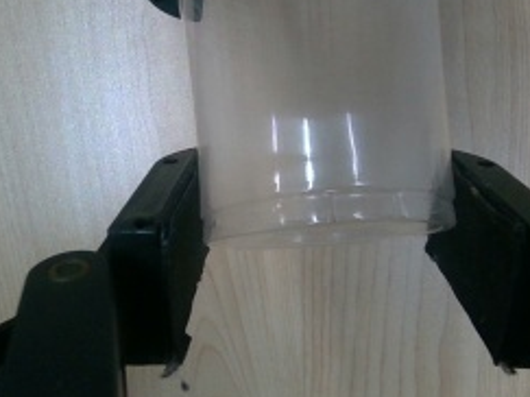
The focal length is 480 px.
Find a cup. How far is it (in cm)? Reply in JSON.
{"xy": [308, 1], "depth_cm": 7.9}
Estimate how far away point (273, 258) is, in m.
0.215
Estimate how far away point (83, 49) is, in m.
0.190
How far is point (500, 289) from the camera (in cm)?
7.8
